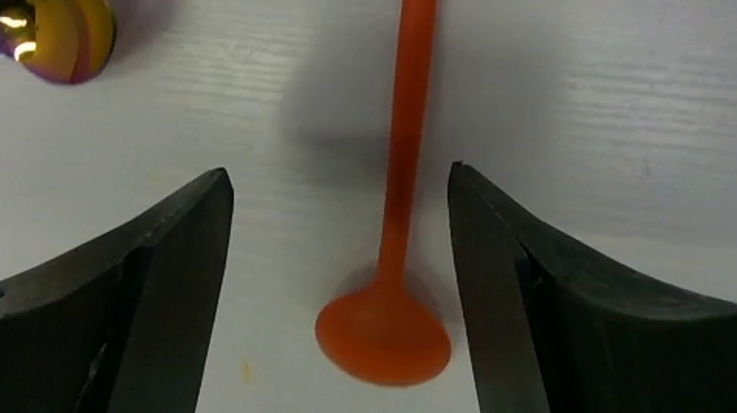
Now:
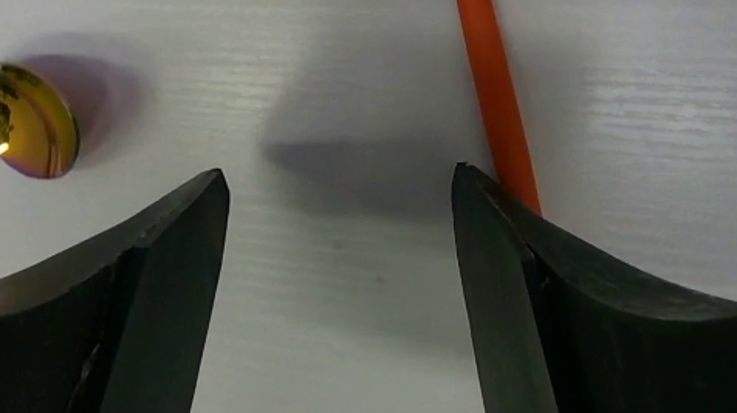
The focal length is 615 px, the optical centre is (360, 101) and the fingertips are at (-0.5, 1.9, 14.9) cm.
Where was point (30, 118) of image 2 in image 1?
[59, 19]
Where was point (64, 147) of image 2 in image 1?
[96, 50]
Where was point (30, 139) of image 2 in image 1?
[57, 42]
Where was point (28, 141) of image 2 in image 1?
[55, 44]
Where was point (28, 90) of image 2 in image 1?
out of view
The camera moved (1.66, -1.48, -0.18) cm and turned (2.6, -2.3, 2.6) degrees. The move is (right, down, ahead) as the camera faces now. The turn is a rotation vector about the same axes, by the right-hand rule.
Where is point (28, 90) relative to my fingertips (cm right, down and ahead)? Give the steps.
Same point in image 1: out of view, so can't triangulate
Depth by eye ≈ 14.9 cm
Right of the camera = (x - centre x) × depth / focal length = (28 - 360) × 14.9 / 615 = -8.0 cm
Down from the camera = (y - centre y) × depth / focal length = (90 - 101) × 14.9 / 615 = -0.3 cm
Offset = (right, down, depth) - fingertips = (-8.0, -0.3, 14.9) - (-0.5, 1.9, 14.9) = (-7.5, -2.2, 0.0) cm
If I closed now, would that point be between the fingertips? no
